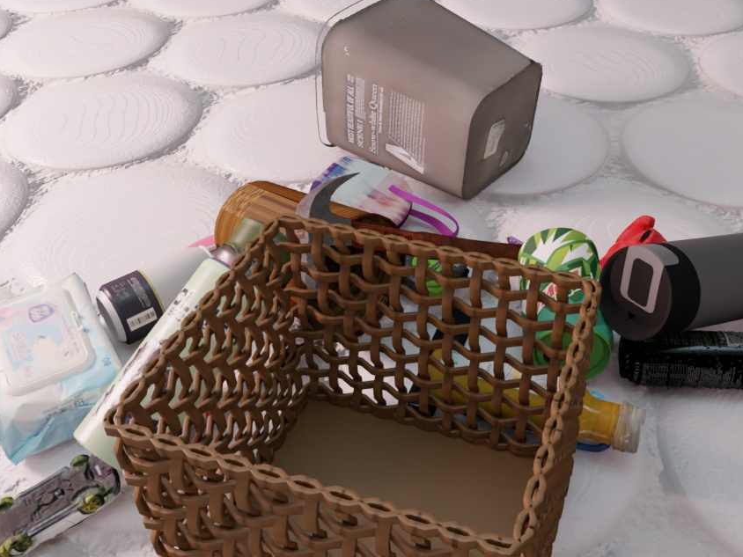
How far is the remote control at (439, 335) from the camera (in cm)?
77.6
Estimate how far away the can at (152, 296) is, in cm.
82.0
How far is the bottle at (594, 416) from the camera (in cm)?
69.4
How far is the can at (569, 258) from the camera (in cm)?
78.4
